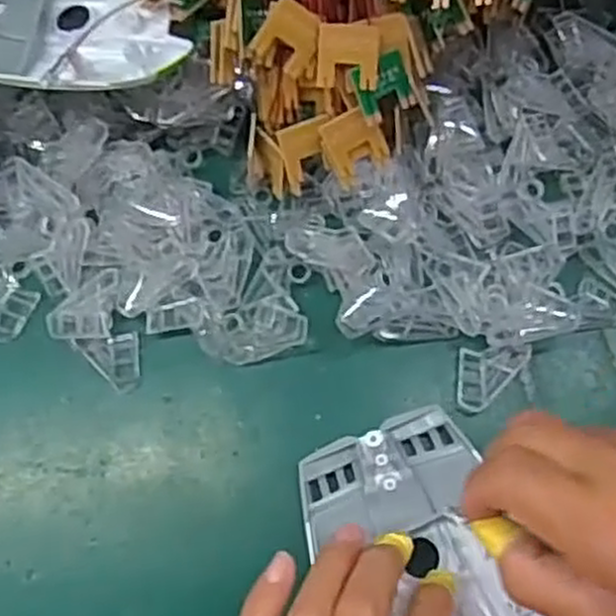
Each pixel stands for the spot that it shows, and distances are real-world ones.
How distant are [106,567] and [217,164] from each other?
0.189 metres

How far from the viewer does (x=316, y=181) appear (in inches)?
14.50

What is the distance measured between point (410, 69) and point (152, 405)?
18.7 cm

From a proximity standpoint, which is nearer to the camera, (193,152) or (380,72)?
(380,72)

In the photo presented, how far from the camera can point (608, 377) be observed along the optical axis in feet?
1.150

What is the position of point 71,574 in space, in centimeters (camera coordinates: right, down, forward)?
(-9.9, 11.1, 34.2)

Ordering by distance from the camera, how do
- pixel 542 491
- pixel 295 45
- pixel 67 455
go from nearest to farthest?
pixel 542 491 → pixel 295 45 → pixel 67 455

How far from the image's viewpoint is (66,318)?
360 millimetres

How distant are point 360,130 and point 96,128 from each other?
0.122m

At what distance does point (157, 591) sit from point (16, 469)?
83mm

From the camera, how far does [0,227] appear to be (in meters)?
0.375

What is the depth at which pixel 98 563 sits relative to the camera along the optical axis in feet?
1.122

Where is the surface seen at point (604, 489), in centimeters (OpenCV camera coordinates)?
(8.8, 5.4, 23.4)

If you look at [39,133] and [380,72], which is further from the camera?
[39,133]

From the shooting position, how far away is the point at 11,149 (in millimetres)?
385

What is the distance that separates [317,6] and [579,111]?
0.135 m

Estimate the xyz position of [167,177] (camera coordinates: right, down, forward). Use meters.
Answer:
(-0.064, -0.060, 0.365)

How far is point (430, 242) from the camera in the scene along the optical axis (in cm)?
35.6

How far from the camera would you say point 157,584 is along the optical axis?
0.336 metres

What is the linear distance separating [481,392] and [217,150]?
17.0 centimetres

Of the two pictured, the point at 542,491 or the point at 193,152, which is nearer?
the point at 542,491

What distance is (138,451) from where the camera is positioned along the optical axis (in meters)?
0.356

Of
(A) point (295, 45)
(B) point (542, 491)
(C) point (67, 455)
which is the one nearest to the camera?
(B) point (542, 491)
